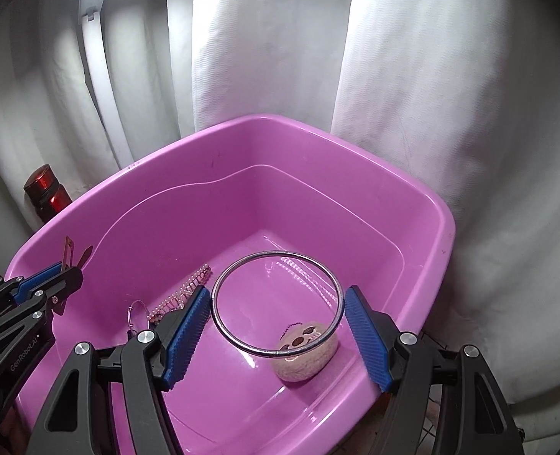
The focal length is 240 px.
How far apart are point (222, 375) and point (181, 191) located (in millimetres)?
216

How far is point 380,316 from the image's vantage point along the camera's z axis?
86 millimetres

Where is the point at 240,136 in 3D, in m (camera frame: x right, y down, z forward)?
(-0.046, -0.105, 0.256)

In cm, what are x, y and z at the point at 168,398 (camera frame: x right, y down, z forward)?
(-13.2, 20.2, 20.4)

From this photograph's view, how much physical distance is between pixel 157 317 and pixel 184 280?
66 mm

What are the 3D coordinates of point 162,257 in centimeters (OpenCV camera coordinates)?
(-14.3, 3.6, 26.1)

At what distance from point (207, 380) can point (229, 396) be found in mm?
33

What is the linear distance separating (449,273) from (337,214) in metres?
0.151

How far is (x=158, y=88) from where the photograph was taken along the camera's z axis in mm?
336

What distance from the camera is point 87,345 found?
58 millimetres

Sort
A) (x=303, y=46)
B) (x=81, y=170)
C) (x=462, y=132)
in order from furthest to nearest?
(x=81, y=170) > (x=303, y=46) > (x=462, y=132)

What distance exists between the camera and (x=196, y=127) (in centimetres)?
24.6

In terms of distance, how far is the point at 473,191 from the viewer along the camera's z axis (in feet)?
0.499

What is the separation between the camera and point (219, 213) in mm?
297

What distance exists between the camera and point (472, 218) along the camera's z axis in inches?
6.73

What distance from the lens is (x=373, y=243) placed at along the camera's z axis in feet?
0.767

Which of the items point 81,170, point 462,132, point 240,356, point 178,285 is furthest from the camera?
point 81,170

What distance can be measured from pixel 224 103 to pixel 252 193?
0.128 meters

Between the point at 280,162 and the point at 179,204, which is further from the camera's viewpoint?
the point at 280,162

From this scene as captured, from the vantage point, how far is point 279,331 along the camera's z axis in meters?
0.272

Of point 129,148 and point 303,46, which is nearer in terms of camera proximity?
point 303,46

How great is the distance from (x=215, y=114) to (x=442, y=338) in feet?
1.344

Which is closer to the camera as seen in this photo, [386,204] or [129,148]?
[386,204]
